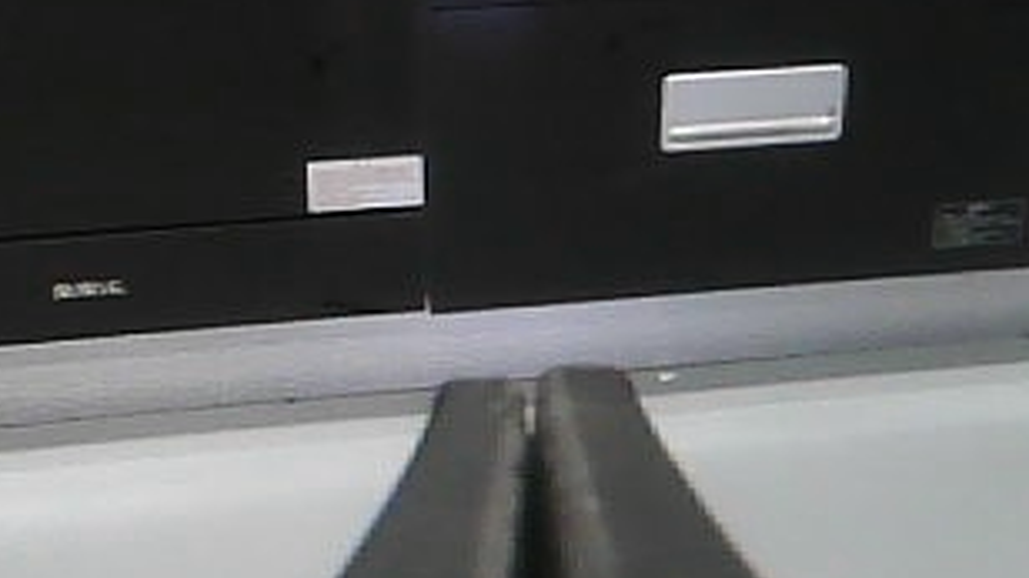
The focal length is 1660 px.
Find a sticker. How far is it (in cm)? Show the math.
Position in the image: (355, 182)
Edge pixels: (307, 188), (421, 181)
Size in the image = √((421 − 307)² + (188 − 181)²) = 114 px
True size ≈ 10.0 cm
Distance from the camera = focal length × true size ÷ size in the image = 1660 × 10.0 ÷ 114 = 145.6 cm
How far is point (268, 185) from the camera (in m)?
1.464
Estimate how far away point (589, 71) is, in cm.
144.8
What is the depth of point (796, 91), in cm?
149.9
